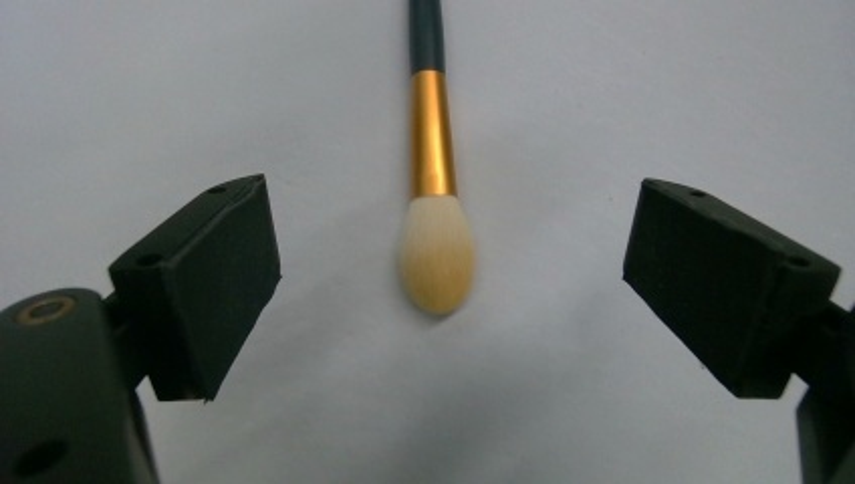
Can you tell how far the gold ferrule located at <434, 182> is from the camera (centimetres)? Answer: 14.4 cm
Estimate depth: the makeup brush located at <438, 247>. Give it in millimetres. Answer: 135 mm
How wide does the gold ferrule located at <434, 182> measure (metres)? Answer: 0.013 m
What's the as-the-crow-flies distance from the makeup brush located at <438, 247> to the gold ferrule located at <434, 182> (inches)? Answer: 0.9 in
